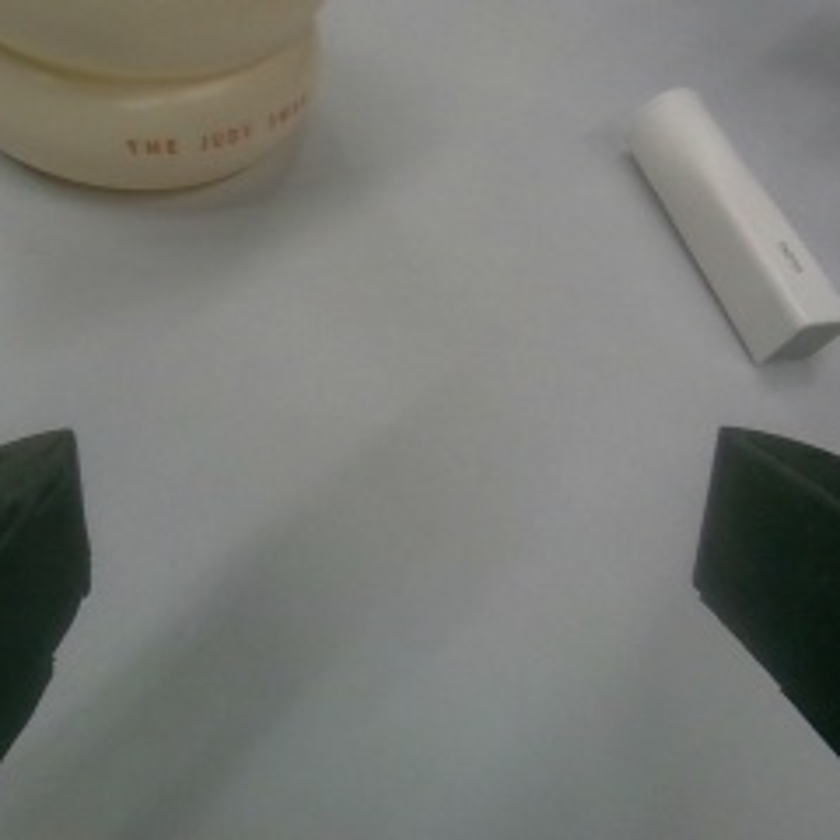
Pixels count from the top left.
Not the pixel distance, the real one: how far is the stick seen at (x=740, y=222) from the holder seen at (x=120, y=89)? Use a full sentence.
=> A straight line from the stick to the holder would be 0.167 metres long.
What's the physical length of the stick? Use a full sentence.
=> In the real world, the longest dimension of the stick is about 0.090 metres.
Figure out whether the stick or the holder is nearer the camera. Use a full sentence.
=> Between the holder and the stick, the lens is nearest to the holder.
